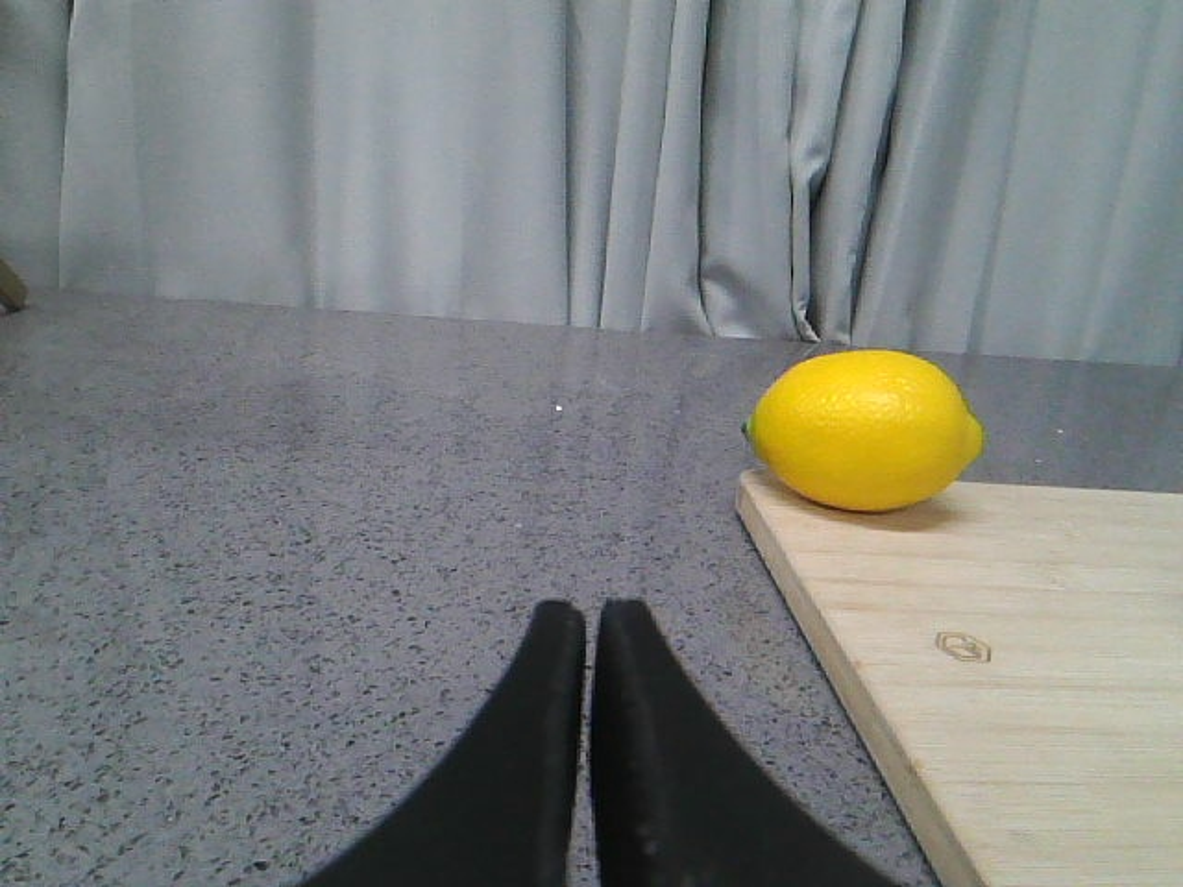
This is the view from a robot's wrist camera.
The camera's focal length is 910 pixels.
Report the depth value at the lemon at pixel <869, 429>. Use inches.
The lemon at pixel <869, 429> sits about 13.6 inches away.
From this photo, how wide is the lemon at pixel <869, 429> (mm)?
About 72 millimetres.
